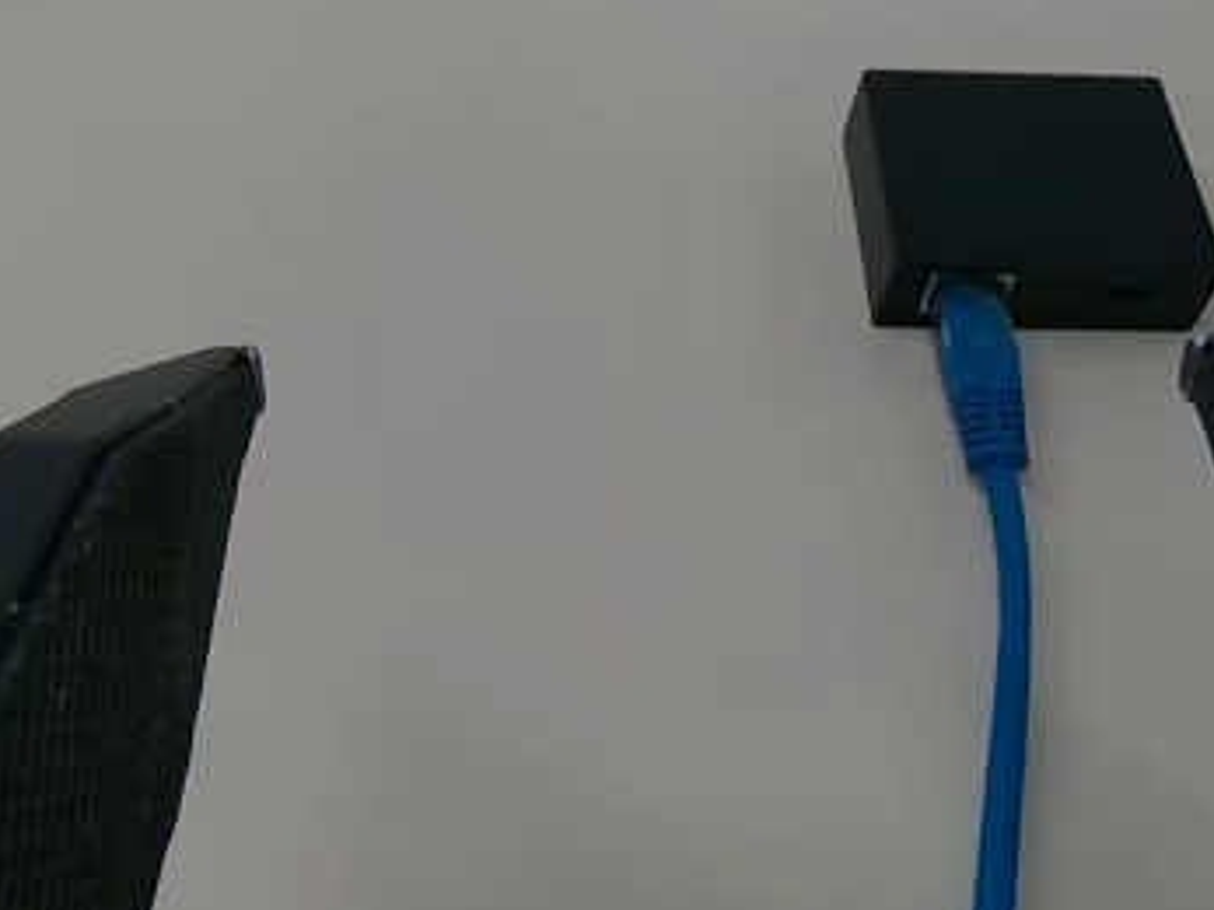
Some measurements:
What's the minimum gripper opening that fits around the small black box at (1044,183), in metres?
0.057
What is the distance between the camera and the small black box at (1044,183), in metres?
0.230
